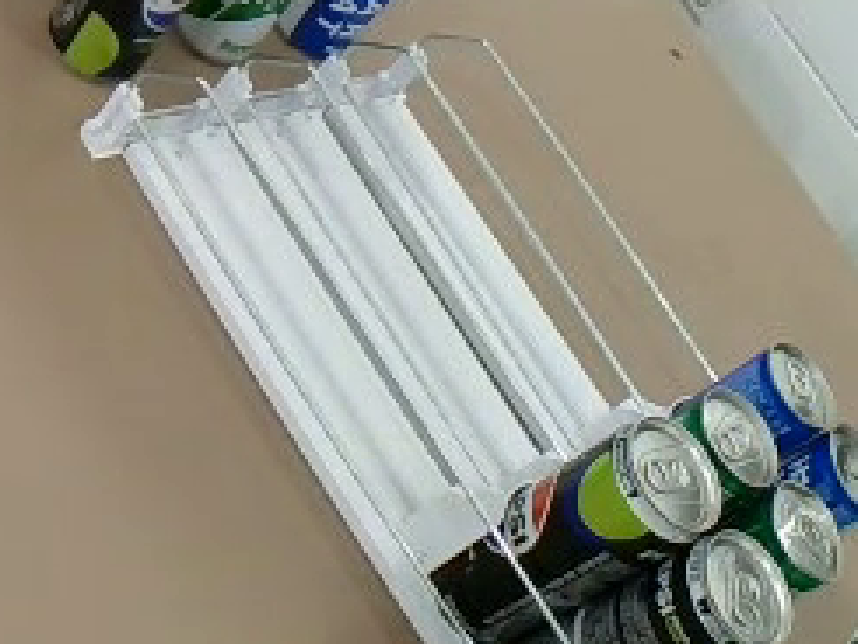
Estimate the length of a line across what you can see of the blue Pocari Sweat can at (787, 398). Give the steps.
True size ≈ 4.9 cm
Edge pixels: (752, 359), (817, 432)
Size in pixels = √((817 − 752)² + (432 − 359)²) = 98 px
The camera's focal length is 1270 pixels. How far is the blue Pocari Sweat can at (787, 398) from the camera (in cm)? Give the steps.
Distance = focal length × true size / size in pixels = 1270 × 4.9 / 98 = 63.5 cm
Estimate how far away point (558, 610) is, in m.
0.54
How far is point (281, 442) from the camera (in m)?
0.57
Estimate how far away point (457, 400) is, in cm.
65.6
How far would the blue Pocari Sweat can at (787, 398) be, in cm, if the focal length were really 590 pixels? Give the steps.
Distance = focal length × true size / size in pixels = 590 × 4.9 / 98 = 29.5 cm
